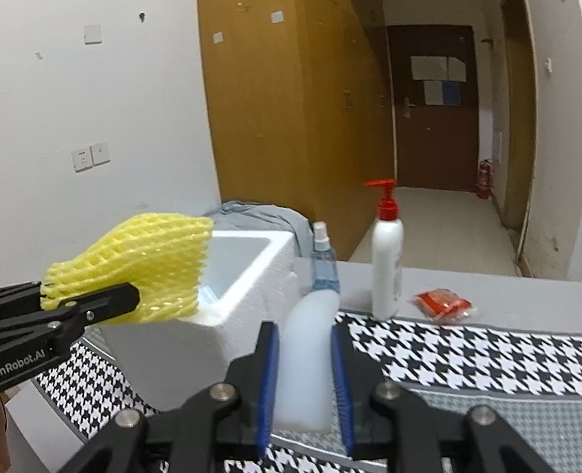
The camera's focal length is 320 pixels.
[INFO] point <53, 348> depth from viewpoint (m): 0.11
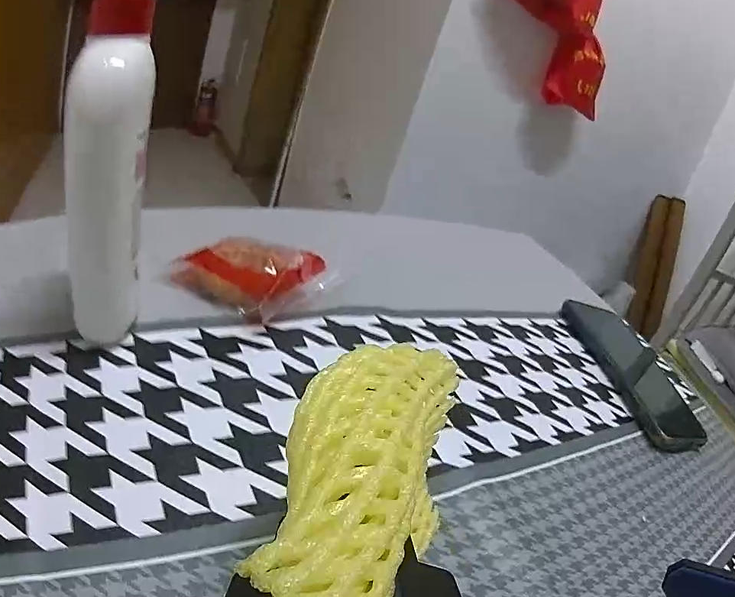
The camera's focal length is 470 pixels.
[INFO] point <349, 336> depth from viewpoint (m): 0.27
